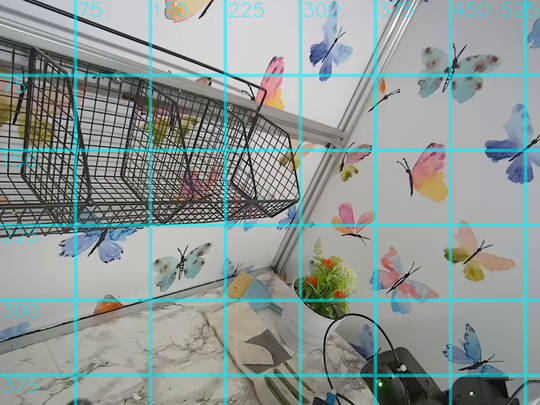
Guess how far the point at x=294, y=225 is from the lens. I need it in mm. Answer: 963
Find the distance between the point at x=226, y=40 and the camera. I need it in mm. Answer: 494
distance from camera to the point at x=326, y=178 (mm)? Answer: 902
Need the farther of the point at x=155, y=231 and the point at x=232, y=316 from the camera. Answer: point at x=232, y=316
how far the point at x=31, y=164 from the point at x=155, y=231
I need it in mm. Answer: 258
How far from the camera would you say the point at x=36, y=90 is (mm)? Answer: 326
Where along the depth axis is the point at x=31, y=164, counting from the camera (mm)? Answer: 354
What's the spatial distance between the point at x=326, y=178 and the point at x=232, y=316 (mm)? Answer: 425
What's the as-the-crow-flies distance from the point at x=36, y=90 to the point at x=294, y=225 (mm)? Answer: 727
